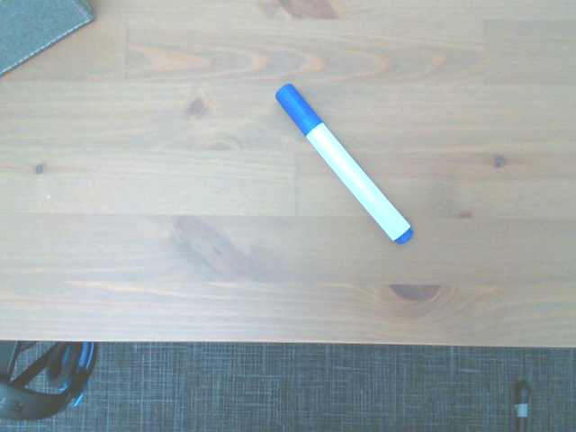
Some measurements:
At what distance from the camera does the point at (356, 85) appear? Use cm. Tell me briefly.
The camera sees the point at (356, 85) at a depth of 37.7 centimetres.
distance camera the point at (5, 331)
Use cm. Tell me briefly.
The distance from the camera to the point at (5, 331) is 36.6 centimetres.
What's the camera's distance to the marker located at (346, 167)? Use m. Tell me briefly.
The marker located at (346, 167) lies at roughly 0.359 metres from the camera.
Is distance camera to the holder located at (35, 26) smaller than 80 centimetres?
yes
